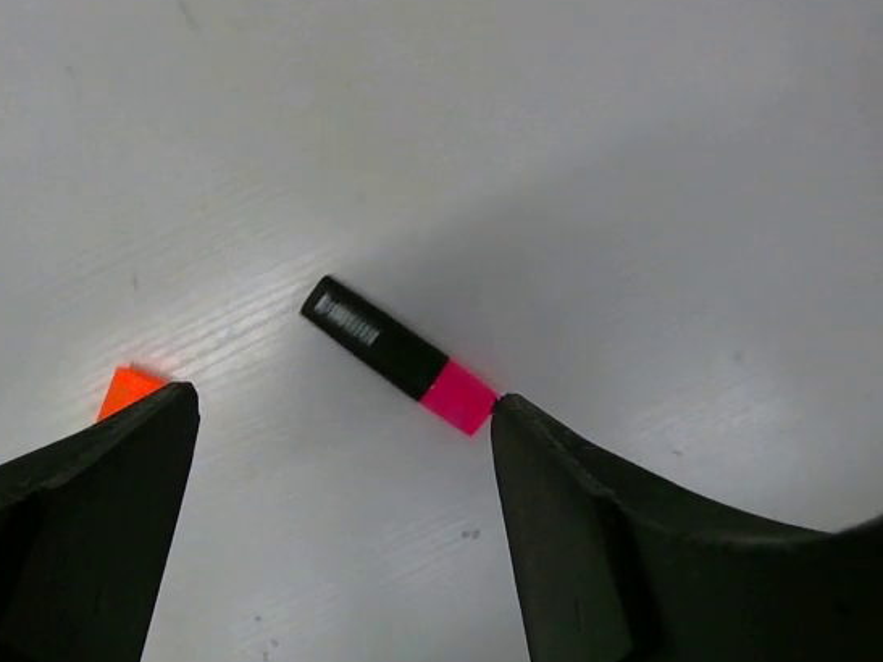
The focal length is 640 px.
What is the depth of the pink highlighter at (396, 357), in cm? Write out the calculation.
True size ≈ 2.5 cm
Endpoints: (384, 376), (414, 334)
Apparent size = √((414 - 384)² + (376 - 334)²) = 52 px
Distance from the camera = focal length · true size / apparent size = 640 · 2.5 / 52 = 30.8 cm
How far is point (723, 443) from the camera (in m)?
0.323
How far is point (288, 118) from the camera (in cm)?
31.0
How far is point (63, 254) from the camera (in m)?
0.310
